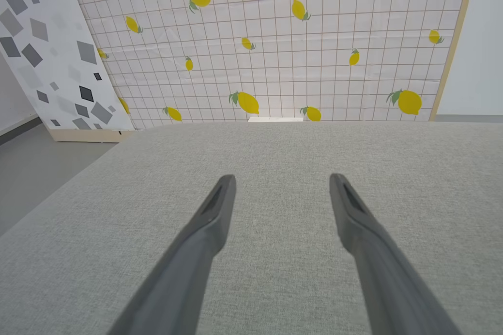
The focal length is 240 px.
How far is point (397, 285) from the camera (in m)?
0.066
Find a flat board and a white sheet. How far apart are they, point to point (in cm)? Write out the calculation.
Flat board: pixel (274, 58), depth: about 82.6 cm
White sheet: pixel (55, 67), depth: about 99.5 cm
Gap in the image plane: about 94.6 cm
Depth gap = 99.5 - 82.6 = 16.9 cm
Straight-line distance = sqrt(gap in the image plane^2 + depth gap^2) = sqrt(94.6^2 + 16.9^2) = 96.1 cm
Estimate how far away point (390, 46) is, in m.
0.739
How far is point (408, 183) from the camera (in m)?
0.249
